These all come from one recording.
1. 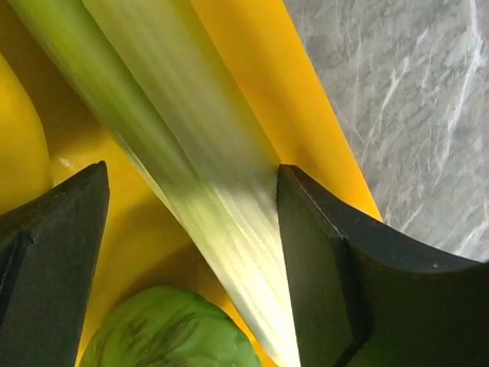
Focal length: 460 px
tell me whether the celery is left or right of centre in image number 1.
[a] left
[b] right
a

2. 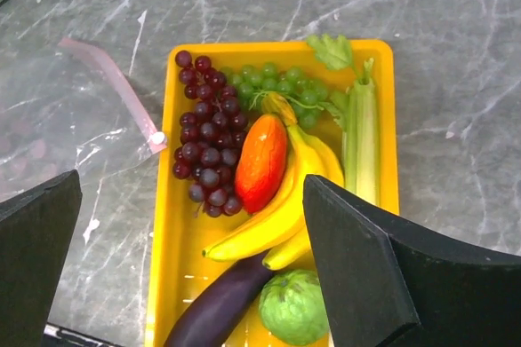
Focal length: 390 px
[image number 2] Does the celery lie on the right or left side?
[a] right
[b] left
a

